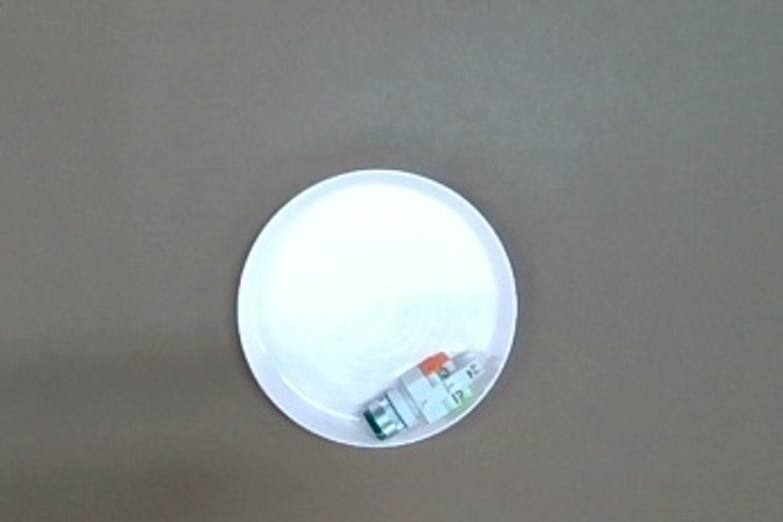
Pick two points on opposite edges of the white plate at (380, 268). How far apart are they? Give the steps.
Physical size ≈ 18.5 cm
Opposite edges: (237, 308), (516, 308)
Size in pixels = 516 - 237 = 279 px
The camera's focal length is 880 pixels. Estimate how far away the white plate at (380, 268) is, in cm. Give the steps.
Distance from the camera = focal length × physical size / size in pixels = 880 × 18.5 / 279 = 58.4 cm
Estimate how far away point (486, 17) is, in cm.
57.1
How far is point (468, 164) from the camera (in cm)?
58.4
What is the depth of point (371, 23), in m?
0.574
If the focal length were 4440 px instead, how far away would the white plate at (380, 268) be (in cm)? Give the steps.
Distance from the camera = focal length × physical size / size in pixels = 4440 × 18.5 / 279 = 294.4 cm
